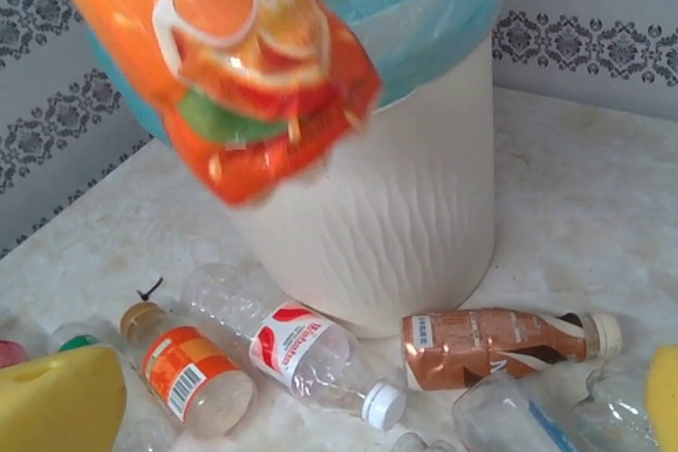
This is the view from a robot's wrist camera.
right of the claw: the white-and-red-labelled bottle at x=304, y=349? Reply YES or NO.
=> NO
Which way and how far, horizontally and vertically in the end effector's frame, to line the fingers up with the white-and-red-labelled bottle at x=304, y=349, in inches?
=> left: 2.3 inches / down: 9.0 inches
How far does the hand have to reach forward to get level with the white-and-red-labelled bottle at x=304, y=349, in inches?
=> 9.4 inches
